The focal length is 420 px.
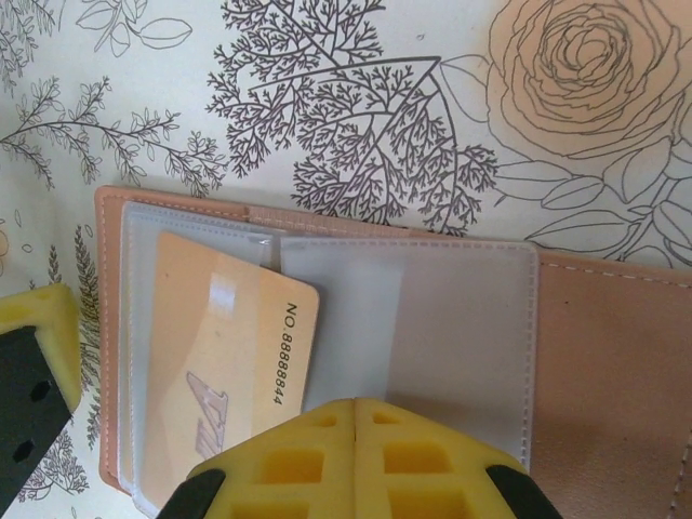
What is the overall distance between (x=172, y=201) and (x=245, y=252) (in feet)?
0.106

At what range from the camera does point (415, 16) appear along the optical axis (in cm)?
9.0

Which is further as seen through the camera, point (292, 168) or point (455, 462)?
point (292, 168)

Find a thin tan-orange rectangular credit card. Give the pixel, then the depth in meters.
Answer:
(233, 346), 0.112 meters

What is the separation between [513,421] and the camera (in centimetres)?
8.9

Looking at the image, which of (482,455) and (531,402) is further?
(531,402)

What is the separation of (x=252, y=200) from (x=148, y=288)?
43 mm

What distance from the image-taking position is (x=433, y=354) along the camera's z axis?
0.093 m

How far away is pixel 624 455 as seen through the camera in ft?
0.267

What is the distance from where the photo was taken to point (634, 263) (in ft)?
0.256

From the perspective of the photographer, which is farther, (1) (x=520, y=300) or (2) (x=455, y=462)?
(1) (x=520, y=300)

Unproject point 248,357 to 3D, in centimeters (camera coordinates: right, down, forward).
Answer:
(-2.6, 2.6, 11.0)

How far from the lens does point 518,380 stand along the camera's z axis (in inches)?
3.43

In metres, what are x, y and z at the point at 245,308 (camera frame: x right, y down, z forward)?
(-0.027, 0.013, 0.109)

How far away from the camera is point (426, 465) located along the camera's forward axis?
7.2 centimetres

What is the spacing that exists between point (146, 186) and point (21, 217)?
0.071m

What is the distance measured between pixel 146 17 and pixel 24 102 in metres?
0.067

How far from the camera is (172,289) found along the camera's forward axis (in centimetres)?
12.1
